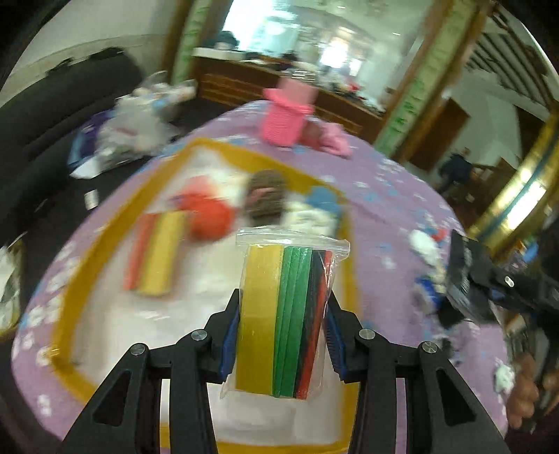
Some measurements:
### More than 10 cm between the camera and the red yarn ball near [210, 217]?
yes

### In terms of distance from the camera, by what margin does the pink knitted cup near [287, 115] exceed the brown yarn ball near [266, 196]?
The pink knitted cup near [287, 115] is 13.1 cm farther back.

### Give me the range from the camera to the yellow-rimmed box near [97, 260].
Maybe 12.8 cm.

### At what distance from the camera does the spot at pixel [216, 63] appear?
Depth: 90.2 cm.

